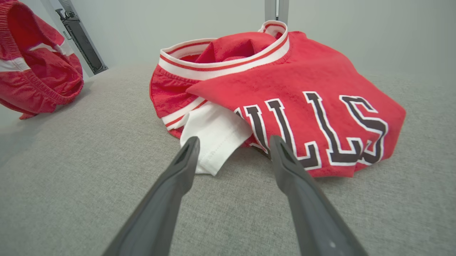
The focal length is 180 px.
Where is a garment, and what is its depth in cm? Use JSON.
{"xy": [287, 84], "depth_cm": 14.6}
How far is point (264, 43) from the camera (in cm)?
17.9
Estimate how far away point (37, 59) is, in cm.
29.6
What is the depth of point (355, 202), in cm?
13.1
